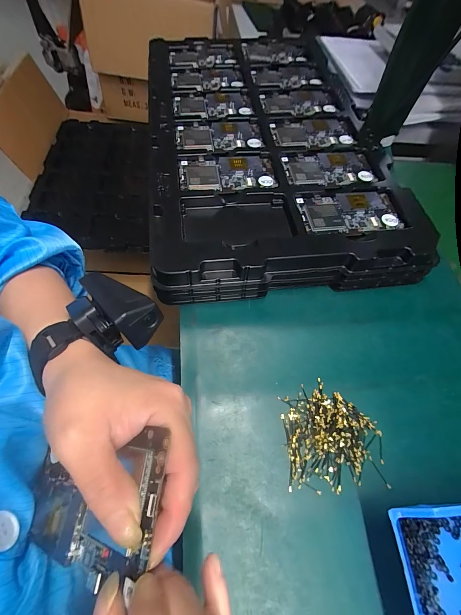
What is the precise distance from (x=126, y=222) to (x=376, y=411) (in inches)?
28.52

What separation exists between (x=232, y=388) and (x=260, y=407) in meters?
0.033

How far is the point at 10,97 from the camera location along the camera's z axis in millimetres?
923

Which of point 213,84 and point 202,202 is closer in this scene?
point 202,202

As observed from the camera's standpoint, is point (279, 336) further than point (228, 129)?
No

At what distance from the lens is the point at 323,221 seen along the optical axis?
33.9 cm

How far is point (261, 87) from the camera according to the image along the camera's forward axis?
490 mm

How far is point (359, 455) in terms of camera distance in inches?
10.07

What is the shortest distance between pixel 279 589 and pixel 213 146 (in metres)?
0.488

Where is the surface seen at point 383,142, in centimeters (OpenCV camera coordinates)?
(26.2, -28.2, 47.9)

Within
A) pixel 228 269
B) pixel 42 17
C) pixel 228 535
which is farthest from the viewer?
pixel 42 17

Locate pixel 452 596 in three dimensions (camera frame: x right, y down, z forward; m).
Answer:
(0.167, 0.218, 0.211)

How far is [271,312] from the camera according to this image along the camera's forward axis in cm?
31.9

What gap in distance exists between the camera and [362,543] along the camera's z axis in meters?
0.225

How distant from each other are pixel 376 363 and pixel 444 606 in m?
0.187

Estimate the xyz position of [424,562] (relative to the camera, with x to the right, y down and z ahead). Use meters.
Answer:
(0.153, 0.200, 0.219)

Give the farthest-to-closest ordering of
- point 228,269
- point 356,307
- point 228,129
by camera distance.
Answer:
point 228,129 → point 356,307 → point 228,269

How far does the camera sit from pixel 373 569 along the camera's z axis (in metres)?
0.218

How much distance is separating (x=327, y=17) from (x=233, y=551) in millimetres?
1023

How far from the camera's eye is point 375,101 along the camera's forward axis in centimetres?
44.5

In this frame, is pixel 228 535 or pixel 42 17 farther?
pixel 42 17

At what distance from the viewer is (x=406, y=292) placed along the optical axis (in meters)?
0.350

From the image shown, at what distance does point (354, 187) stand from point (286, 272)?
0.167m
